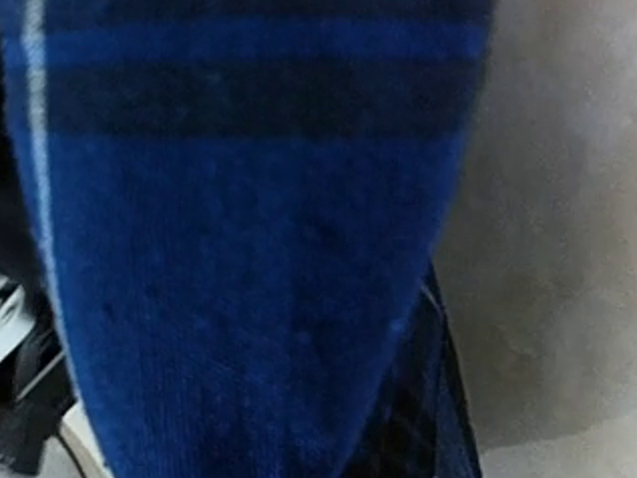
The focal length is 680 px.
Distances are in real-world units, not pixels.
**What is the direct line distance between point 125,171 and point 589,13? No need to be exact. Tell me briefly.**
roughly 16 centimeters

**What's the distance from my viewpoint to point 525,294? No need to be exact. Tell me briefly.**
Approximately 23 centimeters.

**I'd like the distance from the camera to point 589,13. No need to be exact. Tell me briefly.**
Close to 18 centimeters.

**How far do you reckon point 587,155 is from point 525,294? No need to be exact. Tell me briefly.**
Around 5 centimeters, point to point.

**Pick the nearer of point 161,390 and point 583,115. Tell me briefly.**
Point 161,390, by the look of it.

